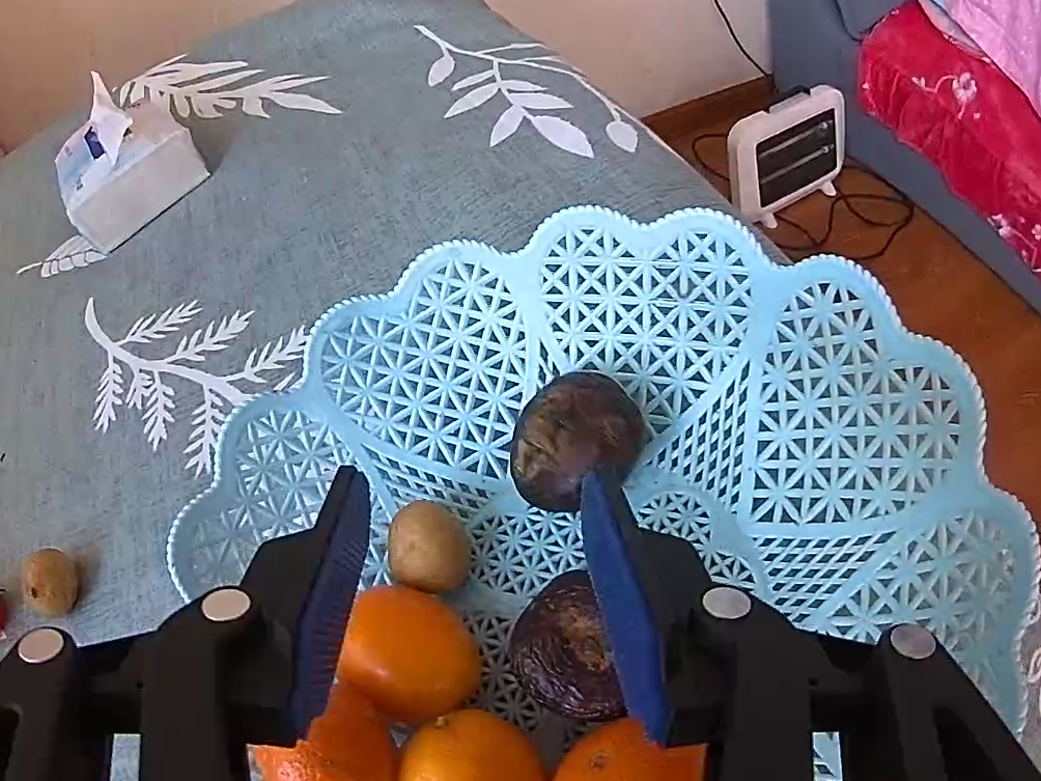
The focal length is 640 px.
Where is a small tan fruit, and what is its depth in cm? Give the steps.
Pixel: (427, 546)
Edges: (388, 547), (468, 547)
Apparent span = 468 - 388 = 80 px
Physical span: about 2.3 cm
Distance from the camera = focal length * physical span / apparent span = 640 * 2.3 / 80 = 18.4 cm
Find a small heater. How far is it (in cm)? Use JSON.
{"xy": [790, 148], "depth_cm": 114.8}
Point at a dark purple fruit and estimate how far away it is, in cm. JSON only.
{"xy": [560, 659], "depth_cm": 14.0}
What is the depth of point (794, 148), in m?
1.152
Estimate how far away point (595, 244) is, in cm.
19.0
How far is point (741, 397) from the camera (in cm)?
17.5
